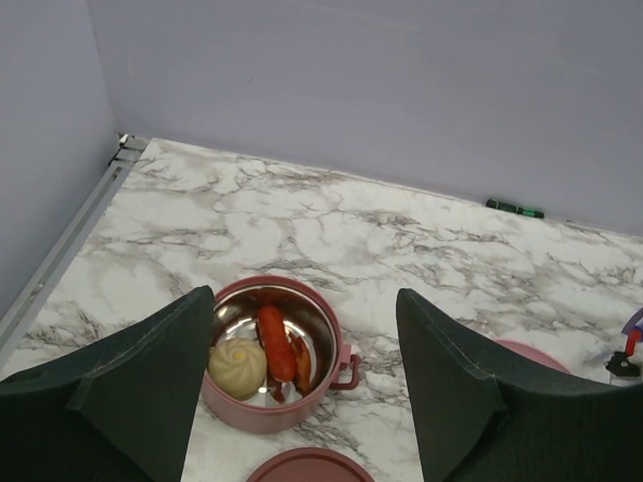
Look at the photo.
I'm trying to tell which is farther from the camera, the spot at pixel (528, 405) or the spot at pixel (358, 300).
spot at pixel (358, 300)
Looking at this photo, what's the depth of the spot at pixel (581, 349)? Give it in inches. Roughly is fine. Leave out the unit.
21
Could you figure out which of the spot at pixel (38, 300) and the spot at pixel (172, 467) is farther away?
spot at pixel (38, 300)
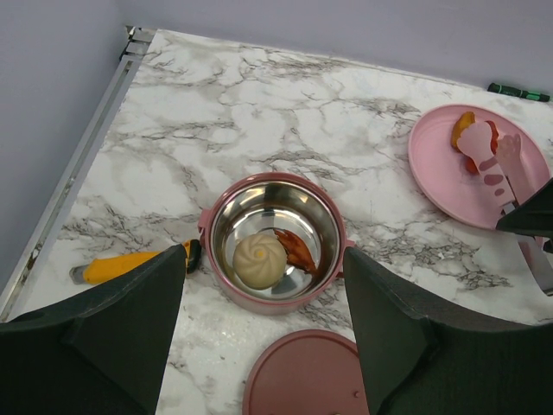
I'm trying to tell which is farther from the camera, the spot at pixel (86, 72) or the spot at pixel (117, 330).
spot at pixel (86, 72)
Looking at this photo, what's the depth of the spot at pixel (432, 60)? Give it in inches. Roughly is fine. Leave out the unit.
21
